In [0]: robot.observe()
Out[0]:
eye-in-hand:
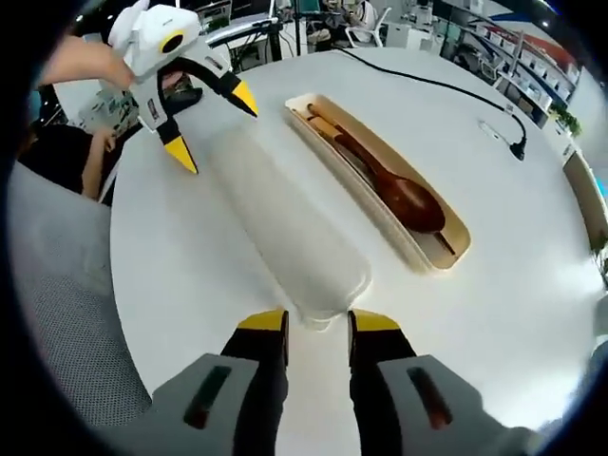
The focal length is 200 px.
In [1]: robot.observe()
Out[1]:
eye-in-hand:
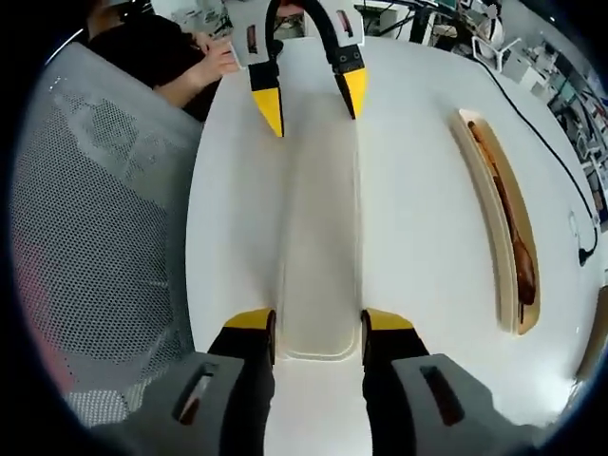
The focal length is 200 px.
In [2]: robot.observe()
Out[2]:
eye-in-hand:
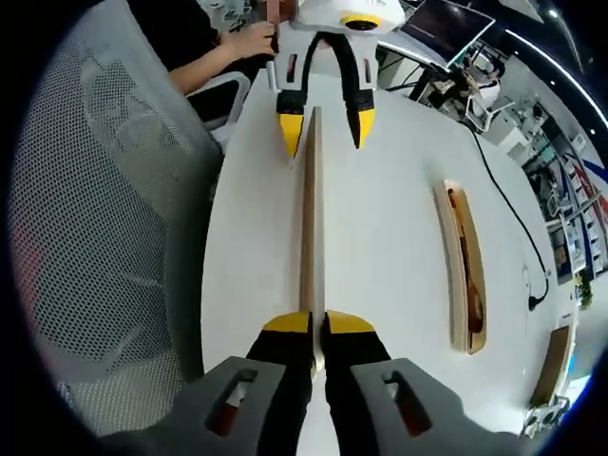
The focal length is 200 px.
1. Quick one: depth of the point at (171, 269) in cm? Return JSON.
{"answer_cm": 18.7}
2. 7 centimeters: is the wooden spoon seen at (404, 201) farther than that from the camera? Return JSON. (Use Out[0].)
{"answer": true}
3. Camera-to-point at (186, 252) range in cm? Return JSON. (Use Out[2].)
{"answer_cm": 21.6}
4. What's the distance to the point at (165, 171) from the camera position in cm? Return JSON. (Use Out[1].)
{"answer_cm": 20.9}
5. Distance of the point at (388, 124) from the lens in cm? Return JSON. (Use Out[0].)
{"answer_cm": 22.6}
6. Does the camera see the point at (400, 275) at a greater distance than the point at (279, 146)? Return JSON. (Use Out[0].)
{"answer": false}
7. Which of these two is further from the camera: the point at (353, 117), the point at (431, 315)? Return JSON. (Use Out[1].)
{"answer": "point at (353, 117)"}
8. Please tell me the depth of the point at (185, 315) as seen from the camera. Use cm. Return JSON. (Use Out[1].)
{"answer_cm": 17.8}
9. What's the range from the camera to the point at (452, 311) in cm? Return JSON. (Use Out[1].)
{"answer_cm": 11.5}
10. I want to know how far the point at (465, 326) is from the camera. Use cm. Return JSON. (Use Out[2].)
{"answer_cm": 15.3}
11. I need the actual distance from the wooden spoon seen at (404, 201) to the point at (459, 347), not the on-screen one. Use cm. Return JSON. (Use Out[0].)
{"answer_cm": 13.6}
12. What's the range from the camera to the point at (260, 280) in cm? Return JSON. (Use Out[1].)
{"answer_cm": 13.3}
